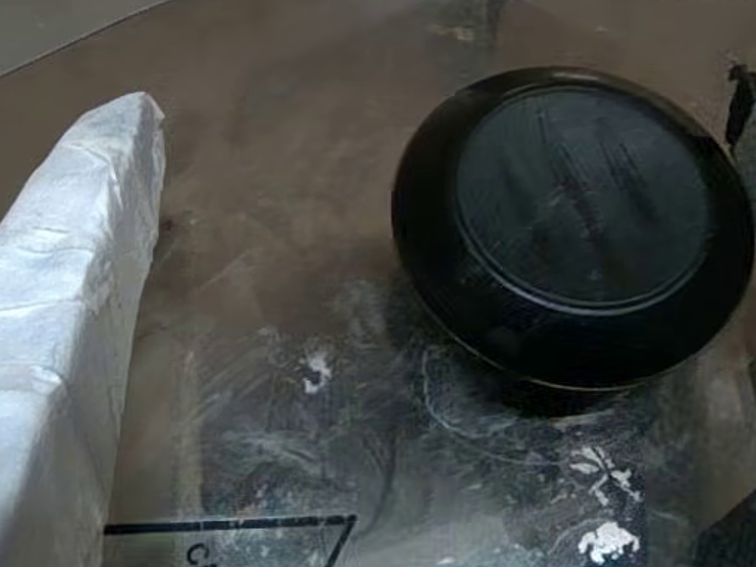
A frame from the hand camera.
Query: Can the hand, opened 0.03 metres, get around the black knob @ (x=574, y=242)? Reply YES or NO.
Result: NO
